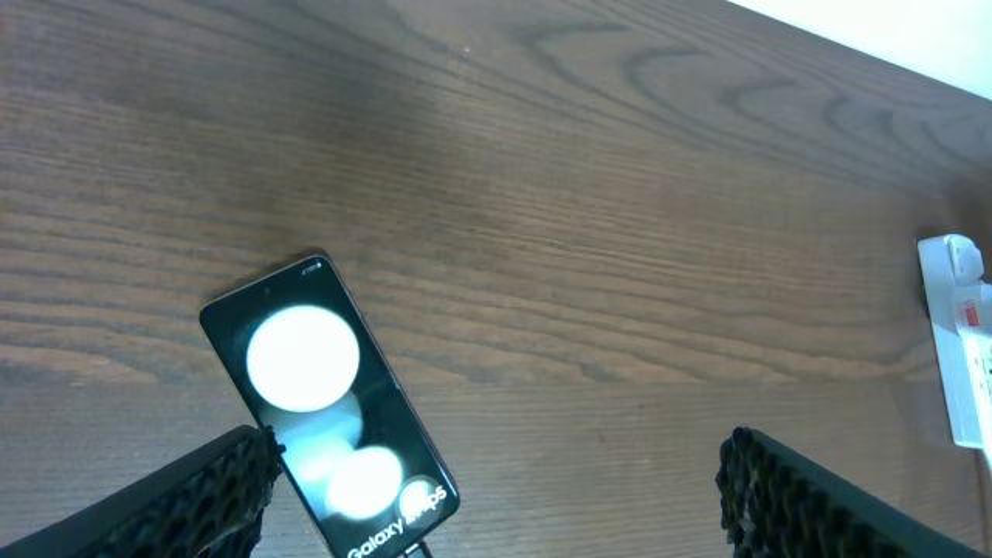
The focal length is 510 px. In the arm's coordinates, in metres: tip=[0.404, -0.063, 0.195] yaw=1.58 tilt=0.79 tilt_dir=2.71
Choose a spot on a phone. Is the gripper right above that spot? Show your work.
Phone: pixel (335, 405)
Going straight down, the gripper lands at: (352, 422)
Offset right in the image ~ -0.010 m
Offset up in the image ~ 0.008 m
Image right, in the arm's axes = (cos(yaw), sin(yaw)) = (cos(1.58), sin(1.58)) = (-0.009, 1.000)
Image up, in the arm's axes = (-sin(yaw), cos(yaw)) = (-1.000, -0.009)
Move = offset right * image right + offset up * image up = -0.010 * (-0.009, 1.000) + 0.008 * (-1.000, -0.009) = (-0.008, -0.010) m
New position = tip + move = (0.404, -0.063) + (-0.008, -0.010) = (0.396, -0.073) m
Length of the move = sqrt((-0.008)**2 + (-0.010)**2) = 0.013 m
Lined up (within 0.02 m)? 0.013 < 0.02, so yes
